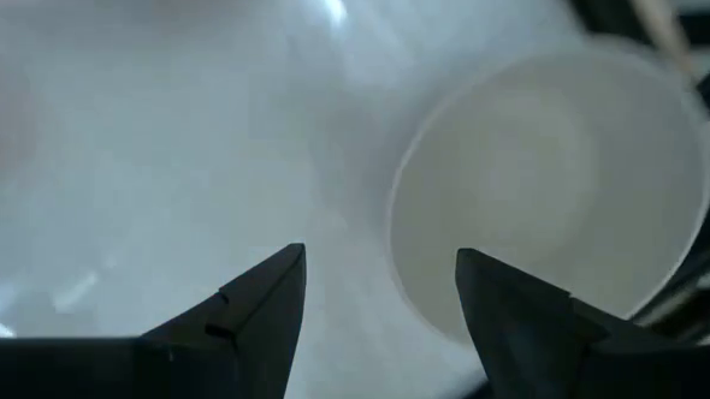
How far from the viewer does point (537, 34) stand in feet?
0.736

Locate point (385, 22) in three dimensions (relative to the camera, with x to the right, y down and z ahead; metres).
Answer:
(0.017, -0.101, 0.219)

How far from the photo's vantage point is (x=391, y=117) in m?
0.237

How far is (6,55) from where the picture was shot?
210 millimetres

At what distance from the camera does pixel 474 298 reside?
9.4 centimetres

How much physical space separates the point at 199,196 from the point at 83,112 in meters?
0.081

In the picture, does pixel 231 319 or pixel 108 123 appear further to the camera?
pixel 108 123

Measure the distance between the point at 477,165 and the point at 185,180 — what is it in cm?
17.9

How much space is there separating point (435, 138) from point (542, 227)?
3.53 inches

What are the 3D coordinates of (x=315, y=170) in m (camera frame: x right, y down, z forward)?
(-0.025, -0.018, 0.242)

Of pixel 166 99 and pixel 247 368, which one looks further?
pixel 166 99

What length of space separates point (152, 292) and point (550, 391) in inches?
10.16

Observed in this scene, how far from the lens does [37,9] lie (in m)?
0.204

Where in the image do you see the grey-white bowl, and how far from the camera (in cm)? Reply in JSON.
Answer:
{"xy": [550, 218], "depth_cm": 24.1}

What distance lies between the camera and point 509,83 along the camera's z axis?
21.8cm

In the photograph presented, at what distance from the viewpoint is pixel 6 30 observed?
205mm

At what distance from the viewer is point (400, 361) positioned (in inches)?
11.42

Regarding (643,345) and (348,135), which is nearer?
(643,345)
